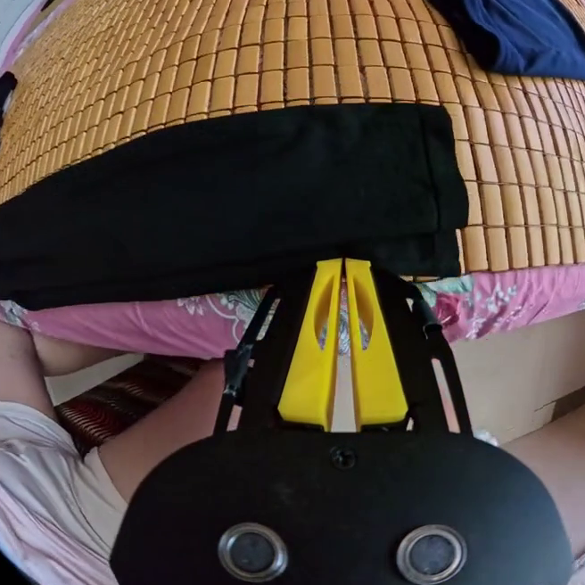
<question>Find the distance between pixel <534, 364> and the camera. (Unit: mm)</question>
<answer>723</answer>
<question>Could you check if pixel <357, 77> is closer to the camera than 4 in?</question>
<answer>No</answer>
